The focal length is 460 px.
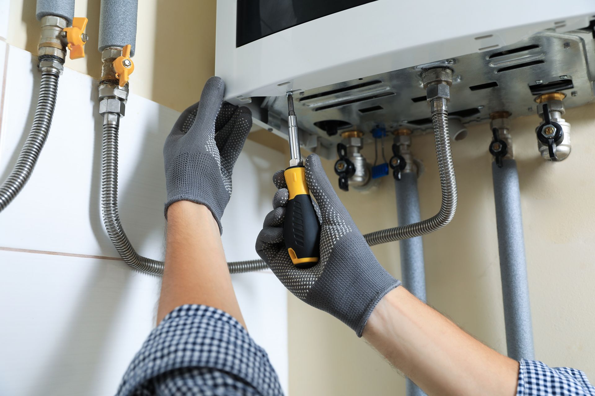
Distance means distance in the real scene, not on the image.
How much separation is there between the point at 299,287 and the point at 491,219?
1.26ft

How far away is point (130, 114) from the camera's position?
69 centimetres

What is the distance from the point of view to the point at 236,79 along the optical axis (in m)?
0.68

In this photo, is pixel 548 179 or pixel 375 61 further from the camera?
pixel 548 179

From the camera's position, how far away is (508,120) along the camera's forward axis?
75 centimetres

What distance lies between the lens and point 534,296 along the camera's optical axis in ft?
2.34

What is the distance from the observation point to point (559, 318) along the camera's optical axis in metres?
0.69

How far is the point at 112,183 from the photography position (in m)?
0.60

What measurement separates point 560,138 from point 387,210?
314 millimetres

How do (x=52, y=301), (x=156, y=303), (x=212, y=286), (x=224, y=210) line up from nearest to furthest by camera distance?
(x=212, y=286)
(x=52, y=301)
(x=156, y=303)
(x=224, y=210)

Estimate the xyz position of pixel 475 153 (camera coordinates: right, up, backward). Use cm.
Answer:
(31, 8, -80)

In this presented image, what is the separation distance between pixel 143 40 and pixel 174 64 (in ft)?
0.21

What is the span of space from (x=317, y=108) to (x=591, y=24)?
38 centimetres

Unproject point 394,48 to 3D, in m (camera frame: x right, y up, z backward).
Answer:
(0.12, 0.18, -0.55)

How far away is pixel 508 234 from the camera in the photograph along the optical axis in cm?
70

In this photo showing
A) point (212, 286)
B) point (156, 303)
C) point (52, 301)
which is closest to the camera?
point (212, 286)

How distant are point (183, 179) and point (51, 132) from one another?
18 cm

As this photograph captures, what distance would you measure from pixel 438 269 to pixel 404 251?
0.25 ft

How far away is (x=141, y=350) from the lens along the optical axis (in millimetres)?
381

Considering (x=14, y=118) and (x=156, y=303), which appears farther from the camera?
(x=156, y=303)

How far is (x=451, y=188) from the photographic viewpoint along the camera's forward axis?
616mm

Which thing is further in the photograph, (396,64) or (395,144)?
(395,144)

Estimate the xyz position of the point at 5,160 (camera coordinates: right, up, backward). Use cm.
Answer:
(-35, 5, -54)
